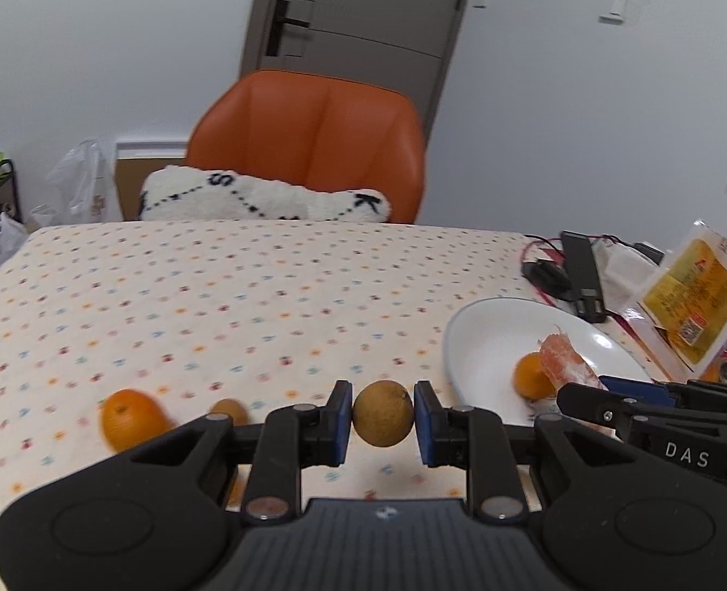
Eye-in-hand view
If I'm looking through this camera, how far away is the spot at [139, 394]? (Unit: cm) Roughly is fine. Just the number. 19
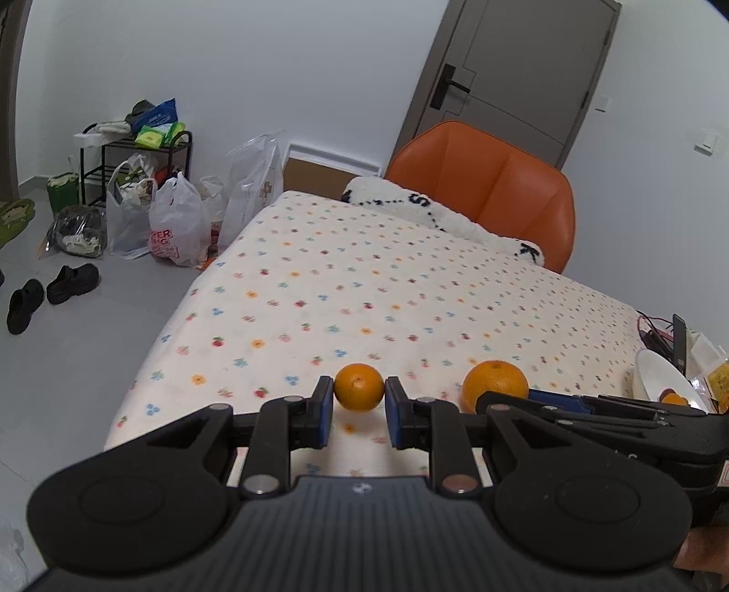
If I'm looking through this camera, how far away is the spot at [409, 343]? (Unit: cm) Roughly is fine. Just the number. 25
